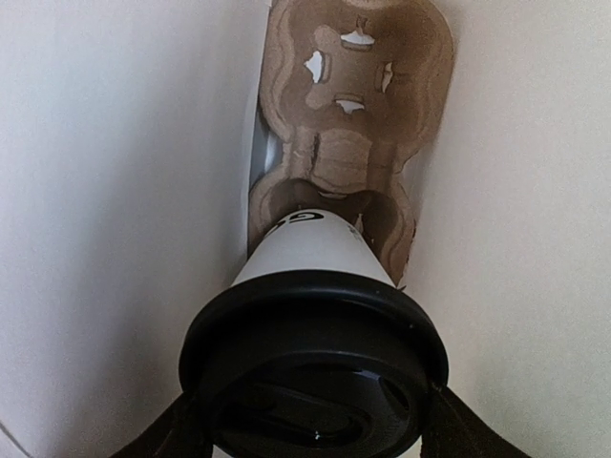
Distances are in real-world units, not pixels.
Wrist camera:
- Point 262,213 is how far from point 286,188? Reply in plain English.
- About 2.2 cm.
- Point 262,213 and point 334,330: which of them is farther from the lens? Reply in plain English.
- Probably point 262,213.
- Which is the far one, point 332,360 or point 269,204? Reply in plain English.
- Point 269,204, by depth.
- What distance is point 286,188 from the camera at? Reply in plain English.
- That's 20.4 cm.
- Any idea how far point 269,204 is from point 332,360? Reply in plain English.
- Straight line: 14.7 cm.
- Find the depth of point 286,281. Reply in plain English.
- Approximately 7.7 cm.
